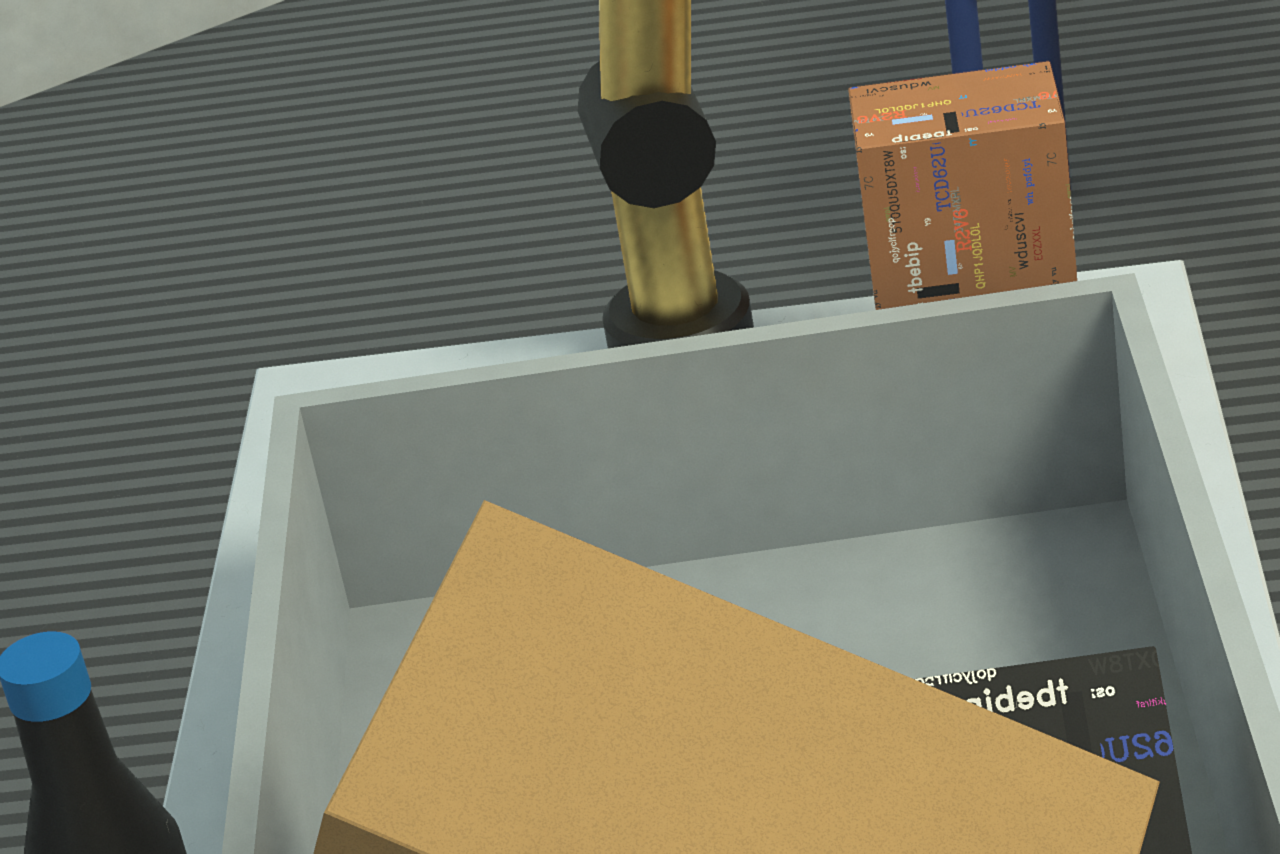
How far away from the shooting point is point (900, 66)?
3.568 m

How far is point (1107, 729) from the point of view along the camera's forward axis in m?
1.144

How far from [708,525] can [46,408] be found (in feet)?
6.114

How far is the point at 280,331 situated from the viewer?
10.756 feet

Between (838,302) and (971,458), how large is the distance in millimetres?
227

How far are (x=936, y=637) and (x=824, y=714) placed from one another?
344 mm

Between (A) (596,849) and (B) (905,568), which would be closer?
(A) (596,849)

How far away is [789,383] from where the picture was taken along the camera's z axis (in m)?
1.430

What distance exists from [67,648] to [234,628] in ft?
1.283

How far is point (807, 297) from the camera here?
10.433 feet

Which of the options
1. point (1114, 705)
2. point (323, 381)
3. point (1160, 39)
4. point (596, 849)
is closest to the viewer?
point (596, 849)

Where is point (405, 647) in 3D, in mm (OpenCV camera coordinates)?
(-110, 104, 1459)

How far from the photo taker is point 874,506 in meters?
1.470

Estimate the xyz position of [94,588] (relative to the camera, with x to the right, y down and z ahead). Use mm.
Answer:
(-516, 153, 2935)

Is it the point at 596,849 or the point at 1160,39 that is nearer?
the point at 596,849

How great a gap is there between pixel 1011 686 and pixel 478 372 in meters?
0.370

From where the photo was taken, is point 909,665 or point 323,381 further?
point 323,381

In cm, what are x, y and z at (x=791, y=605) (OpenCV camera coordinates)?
(7.0, 8.3, 144.3)

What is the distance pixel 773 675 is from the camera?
1076mm

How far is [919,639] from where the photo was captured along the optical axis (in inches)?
55.42

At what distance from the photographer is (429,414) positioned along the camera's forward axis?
1.432 meters

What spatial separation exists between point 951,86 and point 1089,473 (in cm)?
19.6

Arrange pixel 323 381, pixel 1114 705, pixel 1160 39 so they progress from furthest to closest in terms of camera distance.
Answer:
1. pixel 1160 39
2. pixel 323 381
3. pixel 1114 705
